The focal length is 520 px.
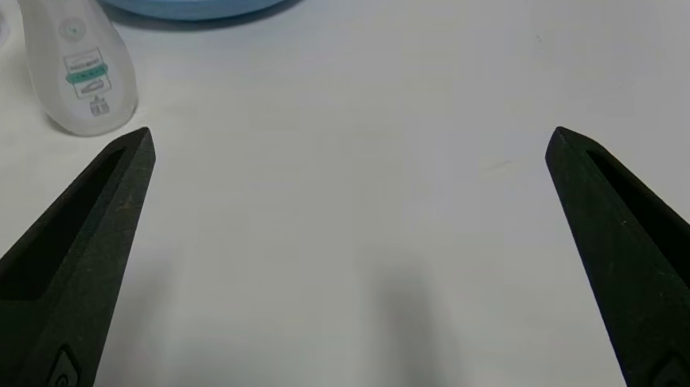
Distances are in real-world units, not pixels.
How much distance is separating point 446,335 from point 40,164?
0.692 ft

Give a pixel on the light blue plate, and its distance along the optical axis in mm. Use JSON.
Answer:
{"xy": [205, 5], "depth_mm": 323}

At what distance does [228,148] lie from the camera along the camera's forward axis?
26.6cm

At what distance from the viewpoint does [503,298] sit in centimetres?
21.7

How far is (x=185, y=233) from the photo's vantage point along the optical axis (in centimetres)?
22.7

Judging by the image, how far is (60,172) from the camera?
0.247 metres

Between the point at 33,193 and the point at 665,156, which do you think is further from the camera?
the point at 665,156

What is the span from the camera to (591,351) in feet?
0.668

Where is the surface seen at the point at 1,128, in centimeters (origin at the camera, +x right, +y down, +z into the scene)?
(-18.8, -3.6, 26.5)

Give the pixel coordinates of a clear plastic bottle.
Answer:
(57,13)

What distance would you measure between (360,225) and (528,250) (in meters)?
0.074

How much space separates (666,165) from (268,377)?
22.7 cm

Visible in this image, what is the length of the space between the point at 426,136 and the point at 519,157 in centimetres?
4.9

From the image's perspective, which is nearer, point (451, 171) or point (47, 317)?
point (47, 317)

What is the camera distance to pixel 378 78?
1.034ft

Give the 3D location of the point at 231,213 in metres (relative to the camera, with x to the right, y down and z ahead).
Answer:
(-0.053, 0.009, 0.237)

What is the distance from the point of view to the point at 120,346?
0.191 m

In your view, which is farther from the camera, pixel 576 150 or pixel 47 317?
pixel 576 150

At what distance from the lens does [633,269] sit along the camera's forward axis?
0.089 metres
